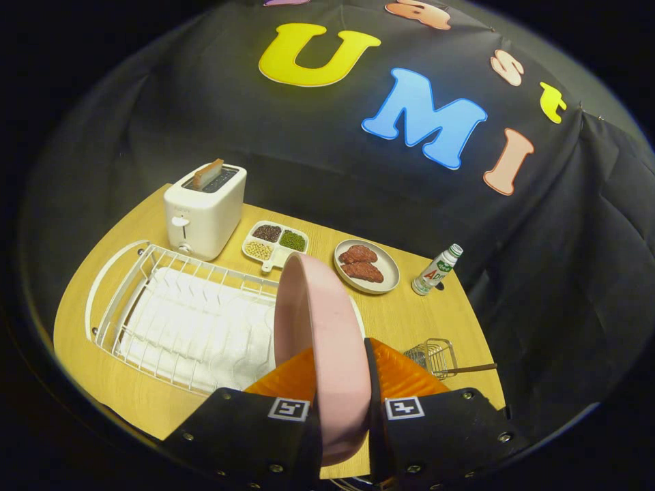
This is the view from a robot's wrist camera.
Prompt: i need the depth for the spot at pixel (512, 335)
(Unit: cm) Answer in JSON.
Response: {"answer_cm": 60.7}

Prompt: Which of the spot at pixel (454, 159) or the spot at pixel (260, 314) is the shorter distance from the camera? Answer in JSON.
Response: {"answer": "spot at pixel (260, 314)"}

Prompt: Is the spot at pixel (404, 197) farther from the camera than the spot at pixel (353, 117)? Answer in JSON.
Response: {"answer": true}

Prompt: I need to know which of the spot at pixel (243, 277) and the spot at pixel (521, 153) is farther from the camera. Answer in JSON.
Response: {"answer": "spot at pixel (521, 153)"}

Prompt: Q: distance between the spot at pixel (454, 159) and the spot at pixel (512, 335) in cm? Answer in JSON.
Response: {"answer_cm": 83.1}

